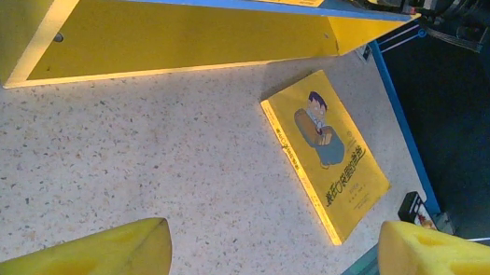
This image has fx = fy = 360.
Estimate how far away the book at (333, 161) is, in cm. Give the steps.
Actual span ≈ 20.9 cm
Endpoints: (292, 85), (363, 216)
Apparent span = √((363 − 292)² + (216 − 85)²) = 149 px
Distance from the camera = focal length × actual span / apparent span = 360 × 20.9 / 149 = 50.5 cm
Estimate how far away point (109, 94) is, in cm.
32.4
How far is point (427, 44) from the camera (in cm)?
75.0
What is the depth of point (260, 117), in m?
0.453
